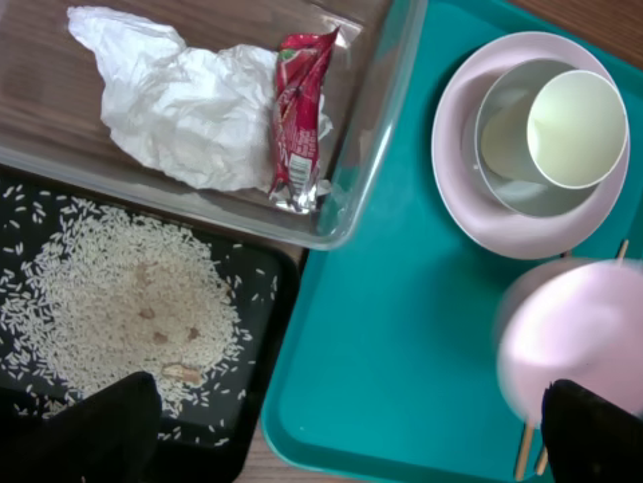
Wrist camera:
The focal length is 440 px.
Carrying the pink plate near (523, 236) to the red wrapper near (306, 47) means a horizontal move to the left in the frame.
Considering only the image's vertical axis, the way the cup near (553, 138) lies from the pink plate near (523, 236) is up.
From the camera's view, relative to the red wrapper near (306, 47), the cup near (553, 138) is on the right.
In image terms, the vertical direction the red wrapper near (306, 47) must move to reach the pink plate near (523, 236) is down.
